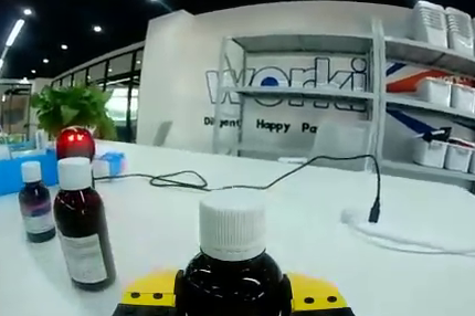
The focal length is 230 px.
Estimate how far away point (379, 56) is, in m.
1.553
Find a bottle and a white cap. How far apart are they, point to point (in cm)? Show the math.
Bottle: at (233, 278), depth ≈ 8.3 cm
White cap: at (233, 227), depth ≈ 8.2 cm
Offset across the image ≈ 2.2 cm
Depth offset = 8.3 - 8.2 = 0.1 cm
Distance = sqrt(offset across the image^2 + depth offset^2) = sqrt(2.2^2 + 0.1^2) = 2.2 cm
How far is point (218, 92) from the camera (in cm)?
223.6
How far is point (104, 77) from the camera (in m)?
4.288
